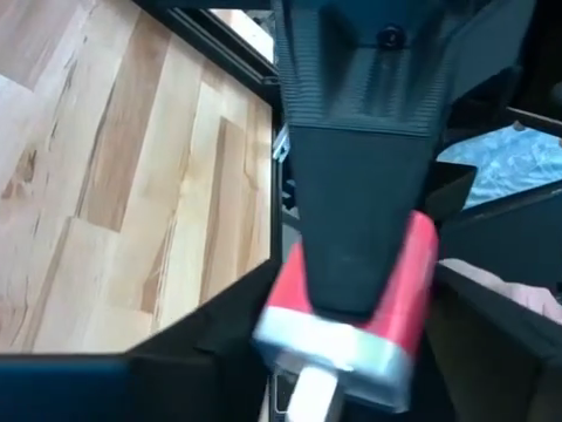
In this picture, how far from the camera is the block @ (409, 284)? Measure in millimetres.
The block @ (409, 284) sits about 75mm away.
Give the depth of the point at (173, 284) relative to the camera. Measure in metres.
The camera is 0.372m from the point at (173, 284).
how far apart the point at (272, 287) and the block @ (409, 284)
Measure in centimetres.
Somewhere around 3.0cm.
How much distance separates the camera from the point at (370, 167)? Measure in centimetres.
Somewhere near 7.6cm.
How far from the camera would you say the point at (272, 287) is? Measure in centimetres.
8.5cm from the camera.
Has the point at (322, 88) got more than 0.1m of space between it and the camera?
No.
